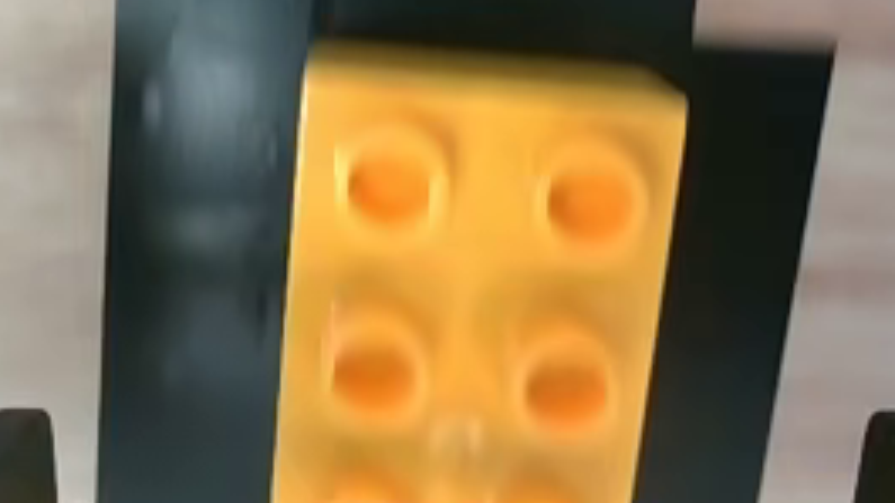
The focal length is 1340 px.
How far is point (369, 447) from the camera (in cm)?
12.0
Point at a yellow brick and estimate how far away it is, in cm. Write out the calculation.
Position in the image: (481, 237)
Opposite edges: (281, 403), (638, 431)
Apparent span = √((638 - 281)² + (431 - 403)²) = 358 px
True span ≈ 3.2 cm
Depth = focal length × true span / apparent span = 1340 × 3.2 / 358 = 12.0 cm
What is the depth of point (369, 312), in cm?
11.6
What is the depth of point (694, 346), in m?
0.14
